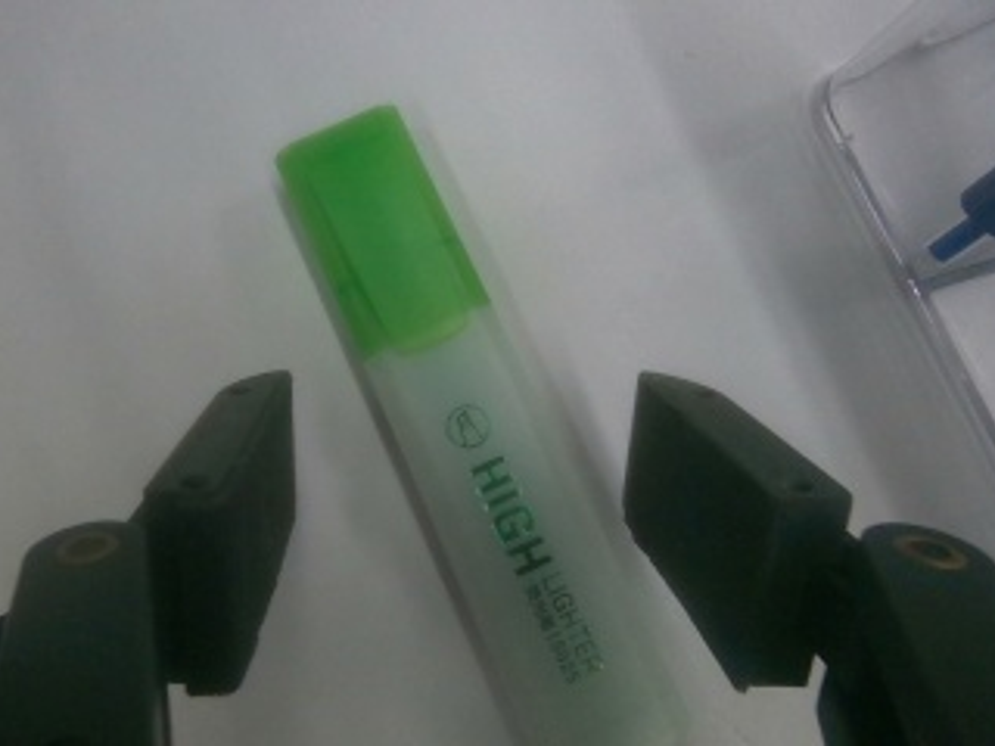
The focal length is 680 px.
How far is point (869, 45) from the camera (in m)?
0.130
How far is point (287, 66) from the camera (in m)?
0.131
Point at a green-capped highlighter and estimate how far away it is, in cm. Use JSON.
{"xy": [576, 672], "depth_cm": 10.3}
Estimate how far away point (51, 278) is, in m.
0.127
